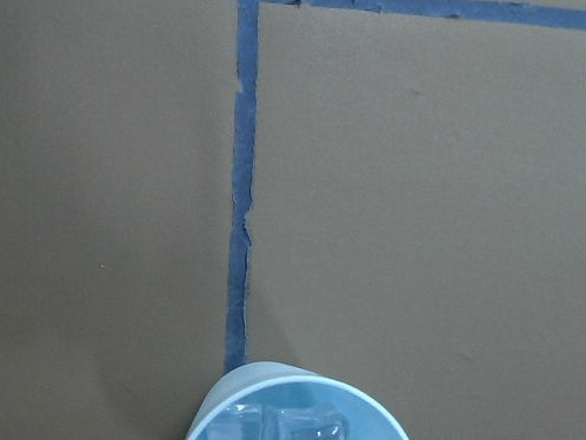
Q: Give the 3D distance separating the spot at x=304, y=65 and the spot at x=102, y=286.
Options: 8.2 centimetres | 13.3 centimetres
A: 13.3 centimetres
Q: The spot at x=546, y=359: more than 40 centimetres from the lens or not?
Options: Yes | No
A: No
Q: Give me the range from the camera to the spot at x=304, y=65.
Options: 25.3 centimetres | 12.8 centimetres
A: 25.3 centimetres
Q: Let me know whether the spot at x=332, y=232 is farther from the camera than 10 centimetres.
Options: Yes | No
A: Yes
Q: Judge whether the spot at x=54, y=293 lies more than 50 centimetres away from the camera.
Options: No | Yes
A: No
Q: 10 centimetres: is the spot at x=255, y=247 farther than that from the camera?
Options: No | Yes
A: Yes
